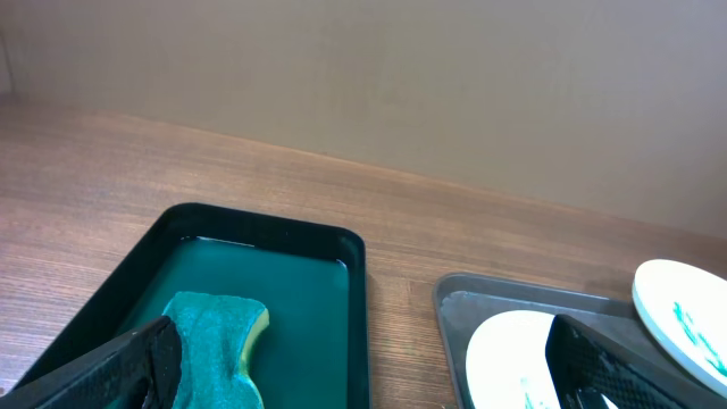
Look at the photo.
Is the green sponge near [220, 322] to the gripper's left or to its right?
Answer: That's left.
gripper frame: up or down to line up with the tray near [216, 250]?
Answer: To aim directly at the tray near [216, 250], the end effector must shift, in its own frame, down.
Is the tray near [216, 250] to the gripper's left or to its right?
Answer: That's left.
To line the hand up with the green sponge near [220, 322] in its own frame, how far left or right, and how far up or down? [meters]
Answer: Go 0.097 m to the left and 0.109 m down.
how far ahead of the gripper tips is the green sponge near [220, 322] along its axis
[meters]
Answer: 0.119 m in the pointing direction.
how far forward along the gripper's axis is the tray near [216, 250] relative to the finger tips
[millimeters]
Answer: The tray near [216, 250] is 226 mm ahead.
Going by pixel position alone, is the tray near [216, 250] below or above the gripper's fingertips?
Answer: The tray near [216, 250] appears above the gripper's fingertips in the photo.
